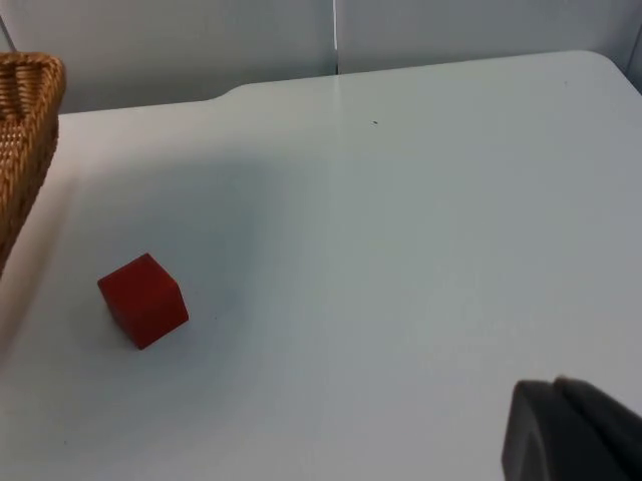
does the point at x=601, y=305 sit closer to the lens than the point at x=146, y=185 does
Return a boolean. True
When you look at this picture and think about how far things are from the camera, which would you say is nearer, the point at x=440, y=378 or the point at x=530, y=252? The point at x=440, y=378.
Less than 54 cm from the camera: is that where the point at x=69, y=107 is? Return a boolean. False
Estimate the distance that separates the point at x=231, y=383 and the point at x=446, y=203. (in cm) 28.8 cm.
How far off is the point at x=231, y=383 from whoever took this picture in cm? 49.4 cm.
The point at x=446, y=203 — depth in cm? 62.7 cm.
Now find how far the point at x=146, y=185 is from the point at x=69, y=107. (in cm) 26.1 cm.
